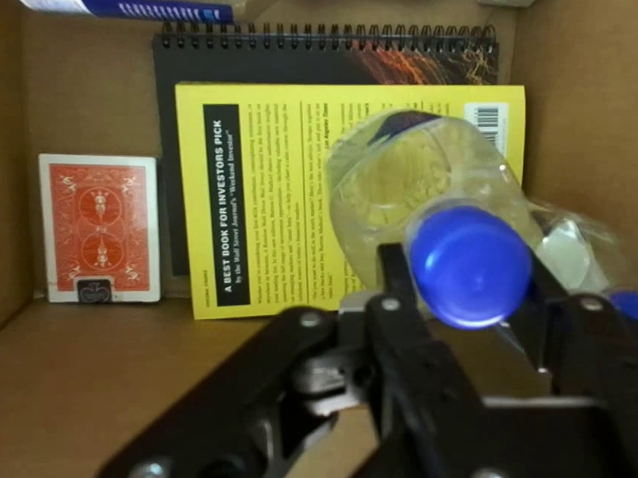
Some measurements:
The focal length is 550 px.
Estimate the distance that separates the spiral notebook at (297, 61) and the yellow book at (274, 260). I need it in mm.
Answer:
124
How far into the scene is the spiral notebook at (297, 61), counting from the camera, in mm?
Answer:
342
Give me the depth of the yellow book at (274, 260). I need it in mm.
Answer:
336
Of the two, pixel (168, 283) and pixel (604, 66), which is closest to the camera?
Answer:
pixel (604, 66)
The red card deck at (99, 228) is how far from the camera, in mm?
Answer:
345
